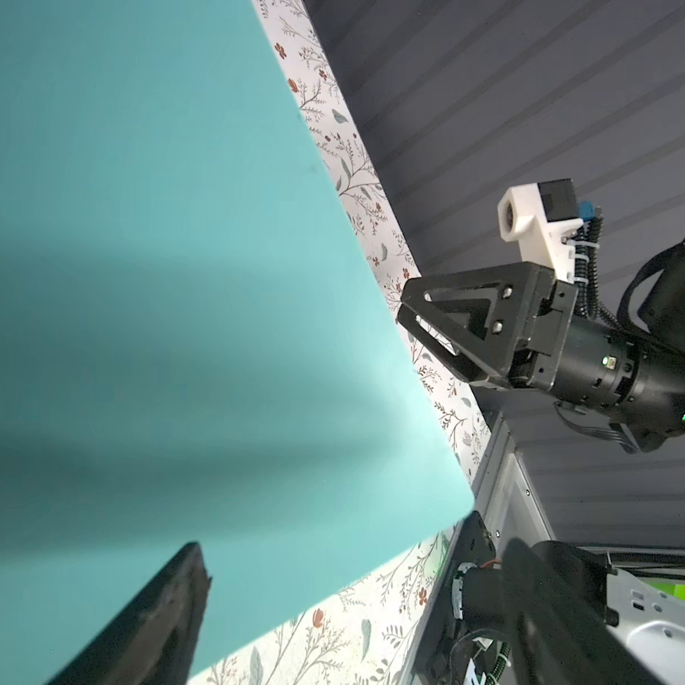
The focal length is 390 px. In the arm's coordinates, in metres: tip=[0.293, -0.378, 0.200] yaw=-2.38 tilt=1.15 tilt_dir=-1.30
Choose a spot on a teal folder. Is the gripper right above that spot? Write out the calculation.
Teal folder: pixel (68, 253)
Going straight down, the gripper lands at: (228, 563)
Error right in the image ~ -0.070 m
Error up in the image ~ 0.068 m
Image right, in the arm's axes = (cos(yaw), sin(yaw)) = (cos(-2.38), sin(-2.38)) = (-0.724, -0.690)
Image up, in the arm's axes = (-sin(yaw), cos(yaw)) = (0.690, -0.724)
Move = error right * image right + error up * image up = -0.070 * (-0.724, -0.690) + 0.068 * (0.690, -0.724) = (0.098, -0.001) m
New position = tip + move = (0.293, -0.378) + (0.098, -0.001) = (0.391, -0.379) m
Length of the move = sqrt(0.098**2 + (-0.001)**2) = 0.098 m
Lined up (within 0.02 m)? 0.098 >= 0.02, so no
